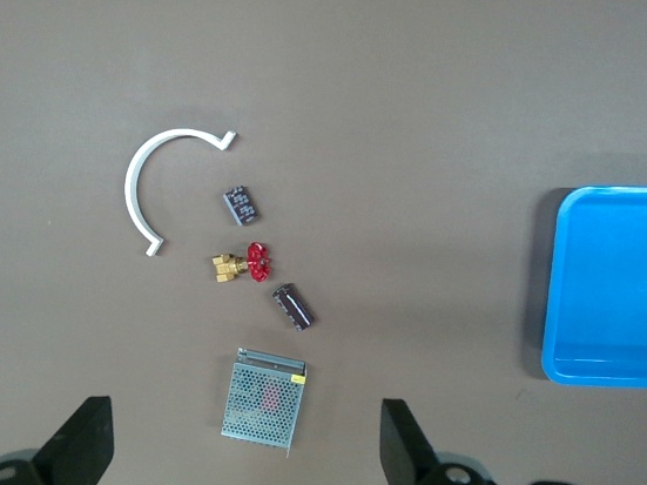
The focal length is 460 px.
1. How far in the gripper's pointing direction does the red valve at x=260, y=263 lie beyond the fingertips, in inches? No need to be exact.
17
